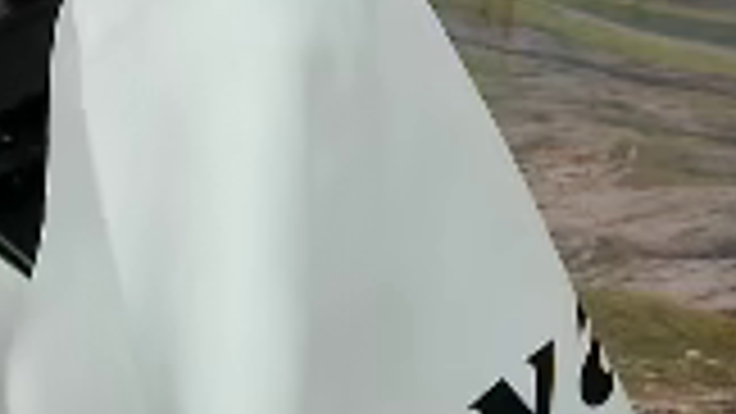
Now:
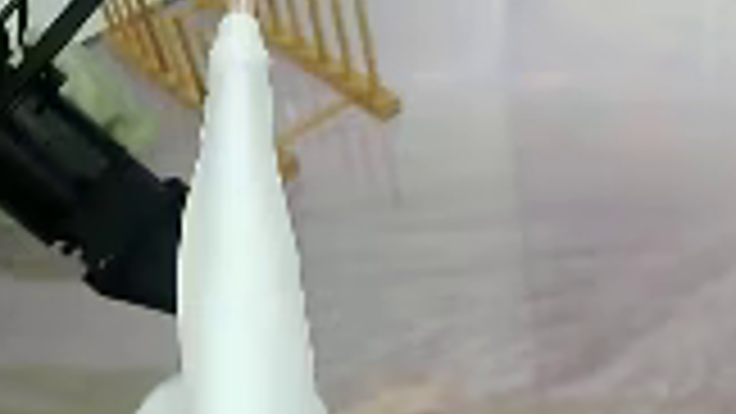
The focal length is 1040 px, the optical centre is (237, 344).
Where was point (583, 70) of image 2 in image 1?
out of view
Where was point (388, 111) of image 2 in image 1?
out of view
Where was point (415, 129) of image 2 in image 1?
out of view
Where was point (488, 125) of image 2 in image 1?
out of view
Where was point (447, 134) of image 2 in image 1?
out of view
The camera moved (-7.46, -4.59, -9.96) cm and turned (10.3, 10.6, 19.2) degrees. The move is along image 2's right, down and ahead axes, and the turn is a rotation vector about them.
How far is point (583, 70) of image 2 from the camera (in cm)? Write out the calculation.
Match in image 1: out of view, so can't triangulate
Estimated depth ≈ 86.0 cm
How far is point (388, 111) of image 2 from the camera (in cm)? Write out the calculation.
Match in image 1: out of view, so can't triangulate
Estimated depth ≈ 89.0 cm
